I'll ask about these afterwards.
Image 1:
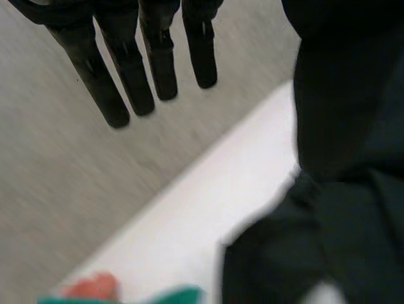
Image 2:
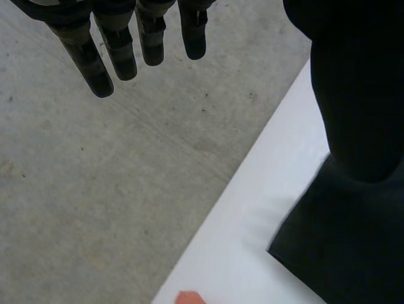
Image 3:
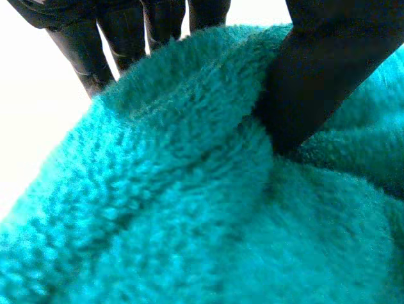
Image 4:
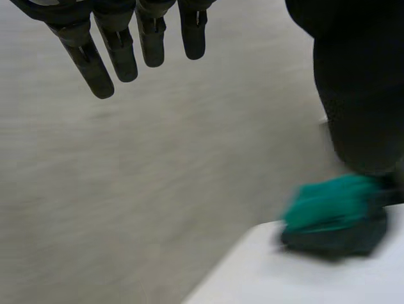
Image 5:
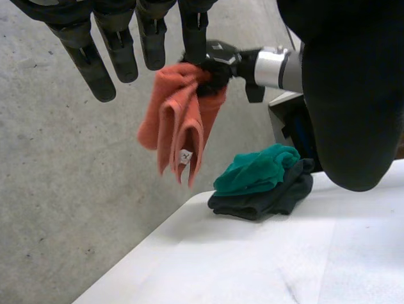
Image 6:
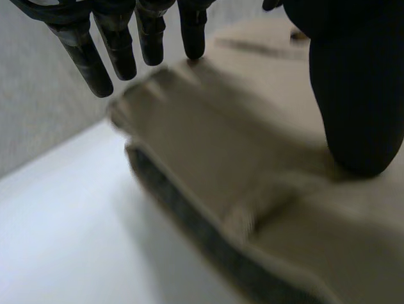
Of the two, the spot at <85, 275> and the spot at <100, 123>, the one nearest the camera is the spot at <85, 275>.
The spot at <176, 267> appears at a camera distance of two hundred seventy-seven millimetres.
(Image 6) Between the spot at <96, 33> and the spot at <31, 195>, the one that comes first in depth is the spot at <31, 195>.
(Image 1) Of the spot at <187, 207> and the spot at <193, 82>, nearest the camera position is the spot at <187, 207>.
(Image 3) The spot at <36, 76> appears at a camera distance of four hundred fifty-three millimetres.
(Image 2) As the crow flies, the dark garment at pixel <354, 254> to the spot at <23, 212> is five hundred seventy-six millimetres.
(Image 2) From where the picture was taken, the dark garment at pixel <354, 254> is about two hundred seventeen millimetres away.
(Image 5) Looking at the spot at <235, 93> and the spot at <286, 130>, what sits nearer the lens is the spot at <235, 93>.
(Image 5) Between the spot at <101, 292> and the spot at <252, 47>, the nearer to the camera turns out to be the spot at <101, 292>.
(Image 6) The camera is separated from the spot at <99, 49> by five hundred forty-two millimetres.
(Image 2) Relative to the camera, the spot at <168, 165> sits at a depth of five hundred eighty-four millimetres.
